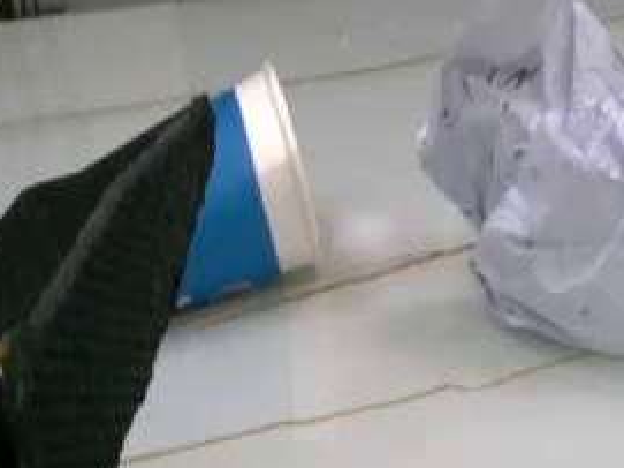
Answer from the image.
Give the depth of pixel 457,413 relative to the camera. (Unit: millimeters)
297

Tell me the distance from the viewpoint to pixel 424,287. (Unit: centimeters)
37.2

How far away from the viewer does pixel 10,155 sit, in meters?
0.636

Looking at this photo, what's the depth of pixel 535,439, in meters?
0.277

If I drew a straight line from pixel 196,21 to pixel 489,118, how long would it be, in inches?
25.1

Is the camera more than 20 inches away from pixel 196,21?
Yep.

